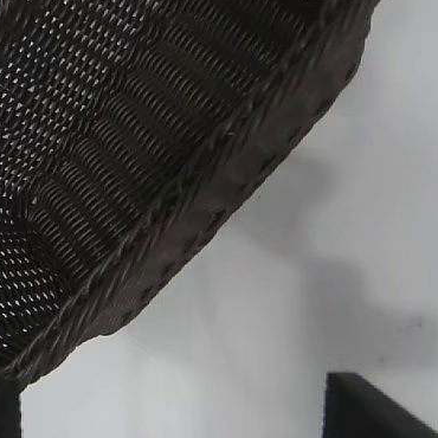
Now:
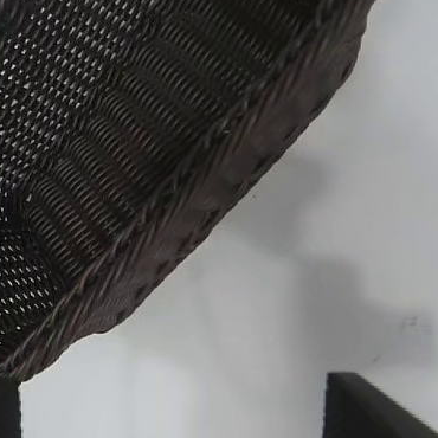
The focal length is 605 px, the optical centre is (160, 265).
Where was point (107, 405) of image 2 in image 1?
[112, 407]
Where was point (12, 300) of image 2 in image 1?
[18, 302]
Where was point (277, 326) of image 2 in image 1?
[281, 328]
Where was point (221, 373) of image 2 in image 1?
[226, 375]
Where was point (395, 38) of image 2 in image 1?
[399, 40]
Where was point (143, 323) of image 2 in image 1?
[148, 325]
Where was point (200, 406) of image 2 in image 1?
[205, 408]
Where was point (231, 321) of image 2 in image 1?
[235, 323]
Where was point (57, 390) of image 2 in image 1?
[62, 392]
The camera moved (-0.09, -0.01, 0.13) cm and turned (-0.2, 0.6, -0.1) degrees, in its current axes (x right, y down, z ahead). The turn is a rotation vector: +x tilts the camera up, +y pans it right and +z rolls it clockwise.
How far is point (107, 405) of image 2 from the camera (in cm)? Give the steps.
Same point in image 1: (112, 407)
Lens distortion: small
Corrected for the turn = (112, 407) rotated by (0.2, -0.6, 0.1) degrees = (105, 405)
Shift in x = 105 - 107 = -2 px, too small to triangulate
Depth ≈ 37.0 cm
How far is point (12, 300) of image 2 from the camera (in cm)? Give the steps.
Same point in image 1: (18, 302)
Lens distortion: small
Corrected for the turn = (18, 302) rotated by (0.2, -0.6, 0.1) degrees = (11, 300)
Shift in x = 11 - 12 = -1 px, too small to triangulate
Depth ≈ 37.4 cm
